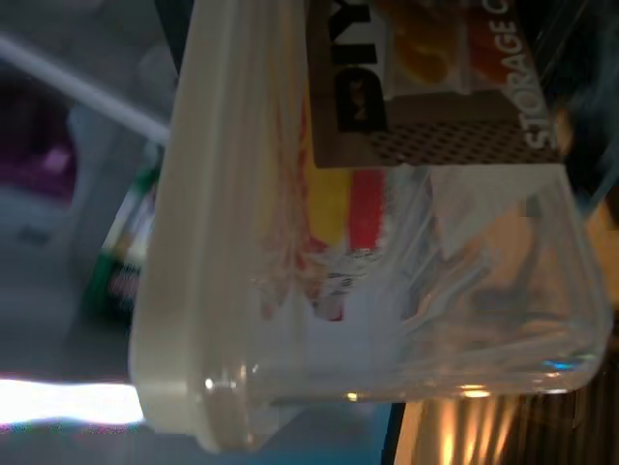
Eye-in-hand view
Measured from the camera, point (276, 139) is 6.2 cm away.
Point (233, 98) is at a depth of 5.5 cm.
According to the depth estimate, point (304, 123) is 7.0 cm from the camera.
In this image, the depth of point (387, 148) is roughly 6.8 cm.
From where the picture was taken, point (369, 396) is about 6.4 cm away.
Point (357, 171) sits 6.5 cm from the camera.
